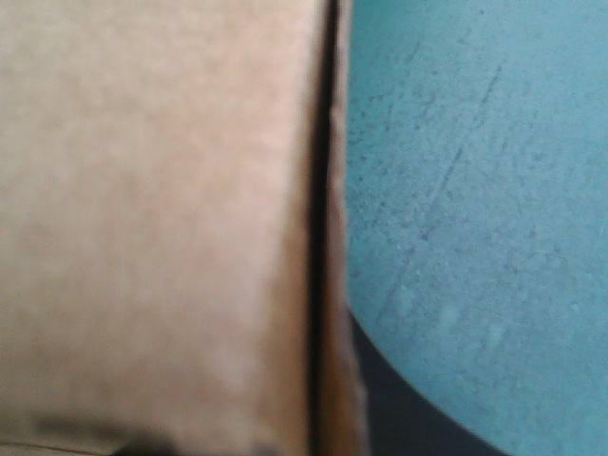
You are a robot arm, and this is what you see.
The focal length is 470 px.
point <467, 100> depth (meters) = 0.254
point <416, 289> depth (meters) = 0.225
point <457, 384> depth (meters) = 0.209
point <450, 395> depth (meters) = 0.208
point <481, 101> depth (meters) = 0.252
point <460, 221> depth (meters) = 0.232
